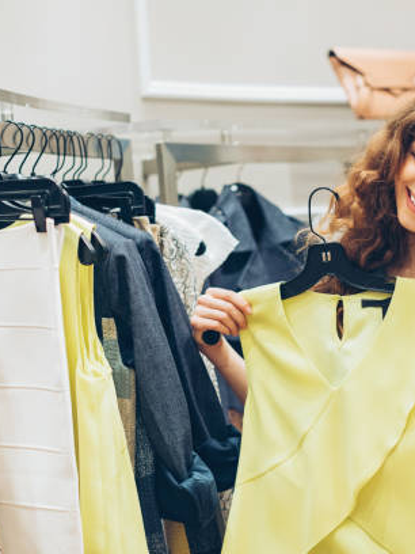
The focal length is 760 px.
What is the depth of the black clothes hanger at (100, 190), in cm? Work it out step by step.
Opposite edges: (74, 174), (152, 221)
Real size ~ 16.7 cm
Size in pixels = sqrt((152 - 74)**2 + (221 - 174)**2) = 91 px
Distance from the camera = focal length * real size / size in pixels = 760 * 16.7 / 91 = 139.5 cm
